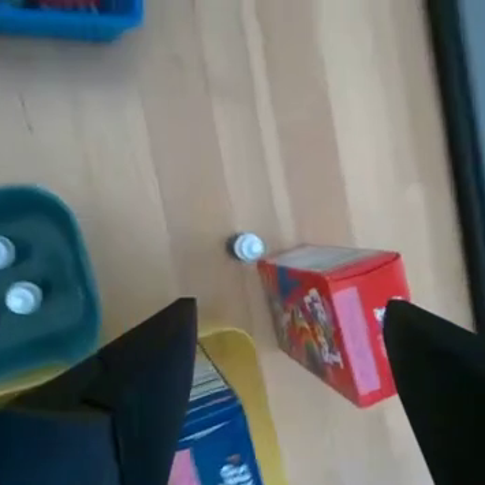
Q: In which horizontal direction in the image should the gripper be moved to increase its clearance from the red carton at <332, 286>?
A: Left
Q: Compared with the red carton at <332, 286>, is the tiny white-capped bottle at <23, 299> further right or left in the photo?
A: Left
